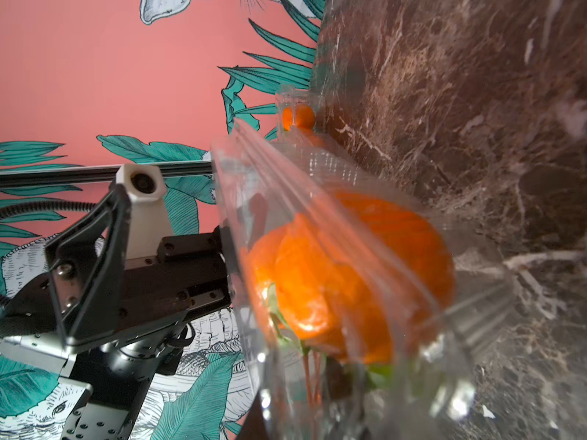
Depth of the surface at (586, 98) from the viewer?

85 mm

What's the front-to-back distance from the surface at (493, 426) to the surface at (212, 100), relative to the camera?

460 mm

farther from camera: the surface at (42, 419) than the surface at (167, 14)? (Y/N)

Y

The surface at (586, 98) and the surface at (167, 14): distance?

520 mm

